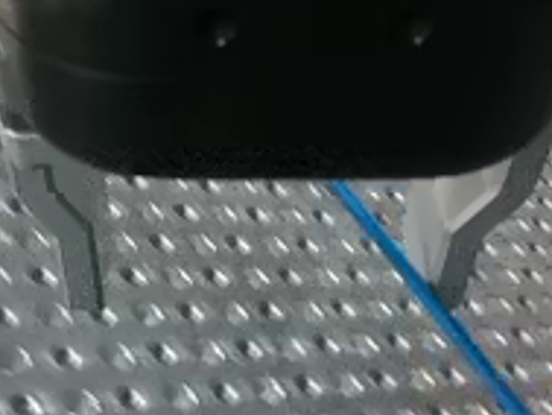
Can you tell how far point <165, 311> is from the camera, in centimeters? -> About 25.5 cm
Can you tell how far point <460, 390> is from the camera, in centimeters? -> About 28.5 cm
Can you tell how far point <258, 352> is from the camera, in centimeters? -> About 26.0 cm
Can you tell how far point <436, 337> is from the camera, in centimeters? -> About 30.1 cm
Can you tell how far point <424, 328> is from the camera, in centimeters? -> About 30.2 cm
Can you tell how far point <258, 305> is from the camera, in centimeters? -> About 27.5 cm
